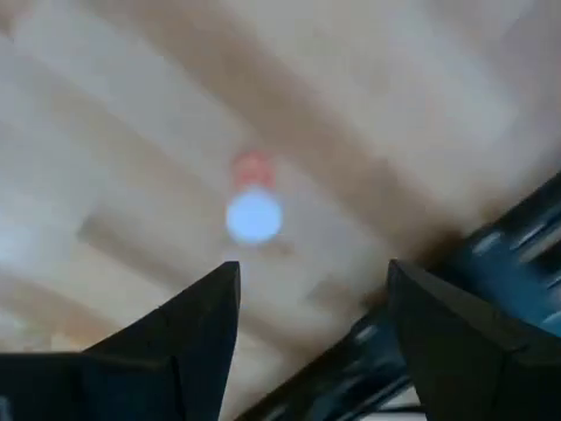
Input: Camera-to-pixel 297,343 range (m)? Leave out the unit.
Output: 0.317
Input: How far off is pixel 426,167 from whoever took this picture (m)? Leave out the unit.
Output: 0.245
Input: Pixel 426,167 is how far from pixel 234,53 (m)? Leave out the unit.
Output: 0.138
Input: Where along the depth axis is pixel 285,378, counting from the camera (m)? Leave out the unit.
Output: 0.339
Input: Kindly provide the distance between pixel 469,350 and pixel 373,164. [m] Leave out the unit.
Output: 0.184
Input: Need to know the nearer one: pixel 234,53 or pixel 469,350.
Output: pixel 469,350
Input: Can you tell how far pixel 373,164 is from the camera (m)? Leave out the unit.
Output: 0.241
